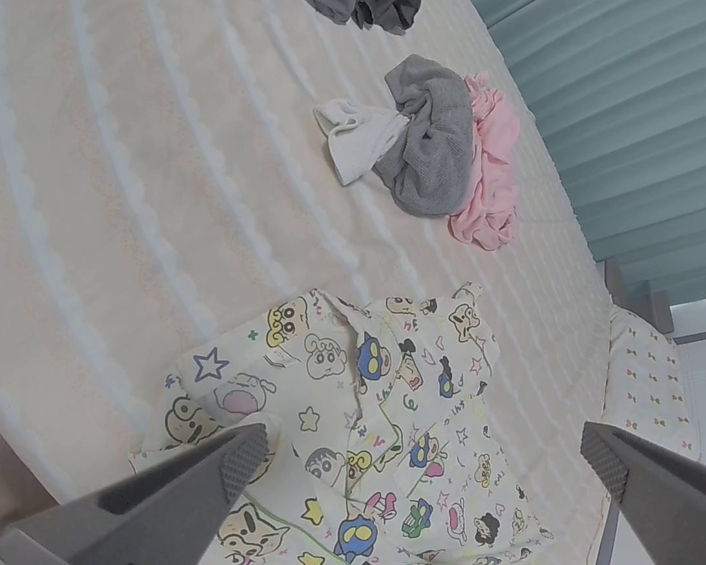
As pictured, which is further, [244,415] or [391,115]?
[391,115]

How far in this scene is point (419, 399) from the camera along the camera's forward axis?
36.2 cm

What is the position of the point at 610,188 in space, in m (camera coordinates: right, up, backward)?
(1.159, 0.431, -1.213)

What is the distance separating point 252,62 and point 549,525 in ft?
2.898

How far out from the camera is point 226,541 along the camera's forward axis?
0.666 ft

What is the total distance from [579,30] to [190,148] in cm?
154.6

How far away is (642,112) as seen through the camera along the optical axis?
0.963 m

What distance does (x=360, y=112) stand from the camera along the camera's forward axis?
1.249 feet

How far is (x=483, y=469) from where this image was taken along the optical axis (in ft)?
1.366

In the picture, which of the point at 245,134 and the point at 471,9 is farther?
the point at 471,9

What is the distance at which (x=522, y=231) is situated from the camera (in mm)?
686

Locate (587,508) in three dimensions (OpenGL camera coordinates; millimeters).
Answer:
(564, -599, -631)

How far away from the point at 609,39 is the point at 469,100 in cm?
124.8

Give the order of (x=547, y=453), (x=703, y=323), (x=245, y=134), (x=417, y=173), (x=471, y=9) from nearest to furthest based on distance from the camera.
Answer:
(x=245, y=134), (x=417, y=173), (x=547, y=453), (x=471, y=9), (x=703, y=323)

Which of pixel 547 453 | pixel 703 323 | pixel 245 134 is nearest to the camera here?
pixel 245 134

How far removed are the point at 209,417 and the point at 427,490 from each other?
266 millimetres

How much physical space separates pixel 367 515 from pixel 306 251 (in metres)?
0.246

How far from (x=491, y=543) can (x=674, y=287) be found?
1703mm

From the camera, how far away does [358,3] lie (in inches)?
17.16

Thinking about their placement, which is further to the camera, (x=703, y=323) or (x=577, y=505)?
(x=703, y=323)

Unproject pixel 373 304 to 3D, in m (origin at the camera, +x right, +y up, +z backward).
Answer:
(0.022, -0.024, -0.359)

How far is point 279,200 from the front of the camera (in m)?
0.322

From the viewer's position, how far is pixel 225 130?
298 millimetres
